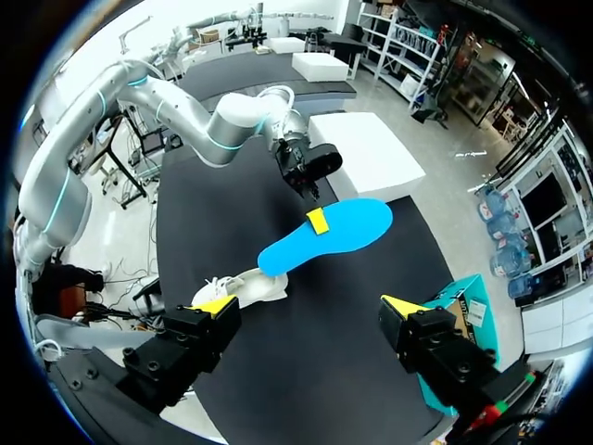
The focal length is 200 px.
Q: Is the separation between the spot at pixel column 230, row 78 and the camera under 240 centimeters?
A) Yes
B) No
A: A)
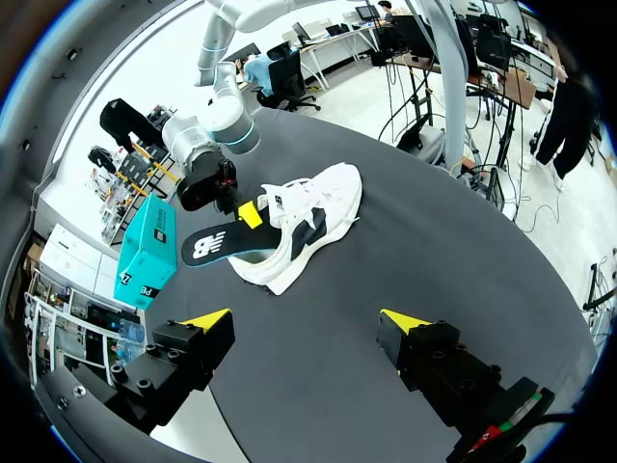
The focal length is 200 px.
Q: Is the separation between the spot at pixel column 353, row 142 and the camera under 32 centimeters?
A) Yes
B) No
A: B)
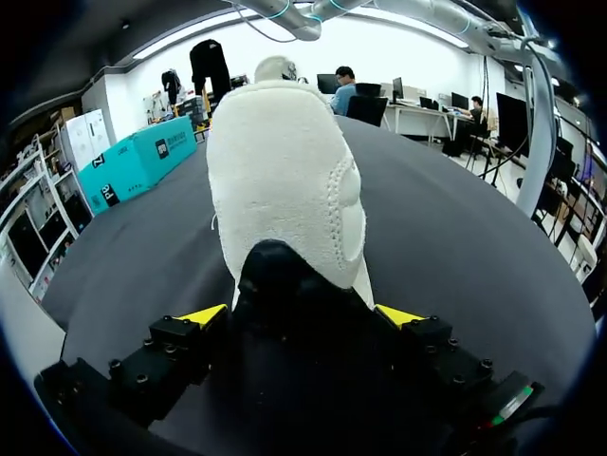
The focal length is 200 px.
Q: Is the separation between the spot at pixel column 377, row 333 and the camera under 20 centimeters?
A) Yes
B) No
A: A)
